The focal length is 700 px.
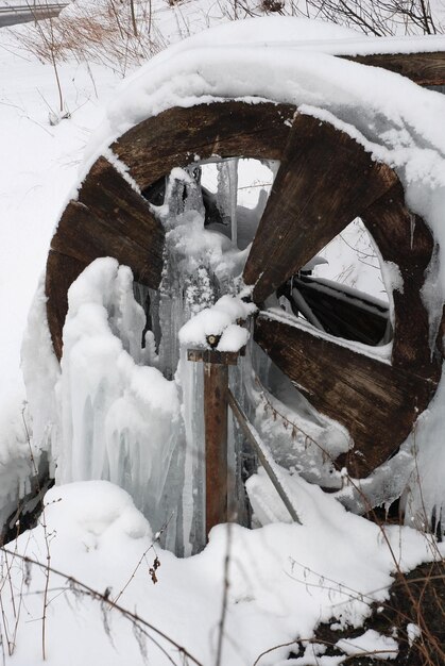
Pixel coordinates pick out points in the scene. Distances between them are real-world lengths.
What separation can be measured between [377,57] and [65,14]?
6878 mm

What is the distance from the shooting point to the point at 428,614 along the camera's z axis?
2486 mm

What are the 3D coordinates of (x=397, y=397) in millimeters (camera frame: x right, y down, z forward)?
(692, 254, 2781)

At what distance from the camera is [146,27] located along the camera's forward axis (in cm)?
785

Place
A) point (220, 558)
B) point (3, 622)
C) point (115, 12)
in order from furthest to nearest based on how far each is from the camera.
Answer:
point (115, 12), point (220, 558), point (3, 622)

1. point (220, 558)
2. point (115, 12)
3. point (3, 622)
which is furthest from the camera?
point (115, 12)

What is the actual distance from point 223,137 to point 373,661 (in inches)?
75.9

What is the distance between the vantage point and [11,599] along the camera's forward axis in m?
2.41

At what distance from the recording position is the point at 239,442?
299 centimetres

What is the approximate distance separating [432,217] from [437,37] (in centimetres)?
70

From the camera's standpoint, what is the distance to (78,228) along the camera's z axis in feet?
9.96

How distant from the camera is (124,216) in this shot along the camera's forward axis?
295cm

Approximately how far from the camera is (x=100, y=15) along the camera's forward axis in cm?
809

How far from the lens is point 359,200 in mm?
2566

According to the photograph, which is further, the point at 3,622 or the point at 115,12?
the point at 115,12

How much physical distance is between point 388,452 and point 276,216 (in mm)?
1054

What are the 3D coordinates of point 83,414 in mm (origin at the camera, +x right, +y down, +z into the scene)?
(-562, 328, 2842)

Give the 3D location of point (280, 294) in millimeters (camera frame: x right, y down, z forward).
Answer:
(313, -207, 3768)

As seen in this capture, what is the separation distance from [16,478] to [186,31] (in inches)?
215

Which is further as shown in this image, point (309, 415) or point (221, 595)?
point (309, 415)

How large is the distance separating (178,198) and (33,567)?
1.52 m

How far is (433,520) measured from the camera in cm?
295
